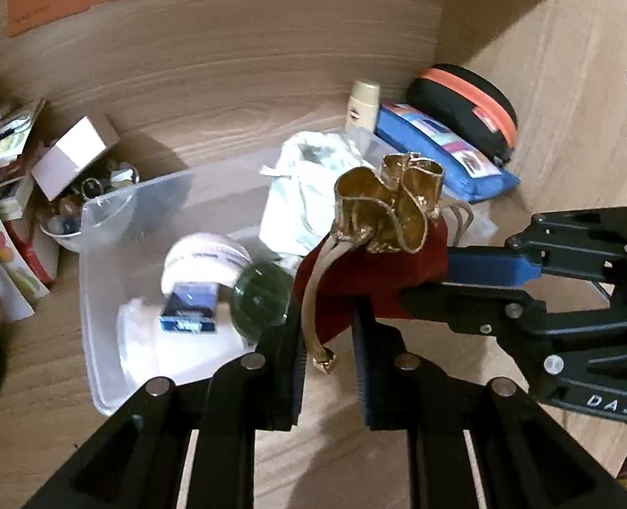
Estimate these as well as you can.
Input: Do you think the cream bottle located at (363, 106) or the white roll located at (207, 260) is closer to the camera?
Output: the white roll
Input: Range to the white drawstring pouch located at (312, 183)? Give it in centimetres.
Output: 19.5cm
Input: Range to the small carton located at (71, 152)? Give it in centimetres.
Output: 18.5cm
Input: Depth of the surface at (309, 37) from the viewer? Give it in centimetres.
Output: 28.4cm
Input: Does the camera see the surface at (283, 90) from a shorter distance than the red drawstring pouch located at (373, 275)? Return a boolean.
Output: false
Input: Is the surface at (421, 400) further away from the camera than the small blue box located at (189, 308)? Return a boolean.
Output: false
